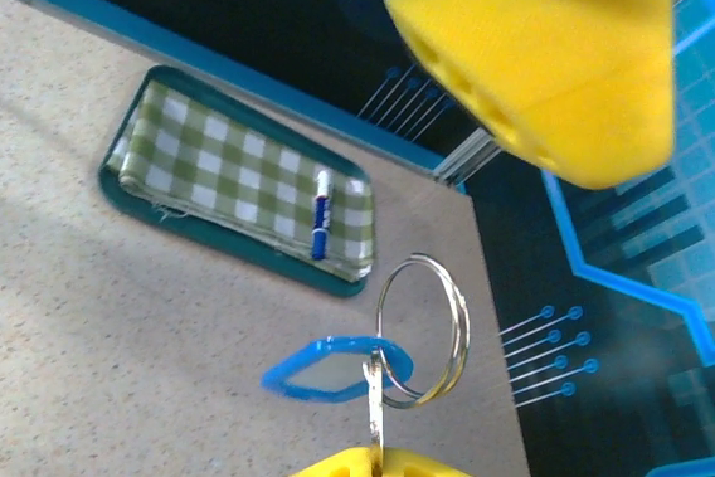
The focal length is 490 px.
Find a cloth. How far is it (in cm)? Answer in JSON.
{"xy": [181, 156], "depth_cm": 53.5}
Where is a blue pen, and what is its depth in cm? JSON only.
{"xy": [324, 178], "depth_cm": 63.2}
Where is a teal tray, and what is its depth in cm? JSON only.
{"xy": [203, 232], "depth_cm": 51.0}
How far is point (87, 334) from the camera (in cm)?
41.0
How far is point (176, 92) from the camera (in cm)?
56.4
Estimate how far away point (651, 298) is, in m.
0.571
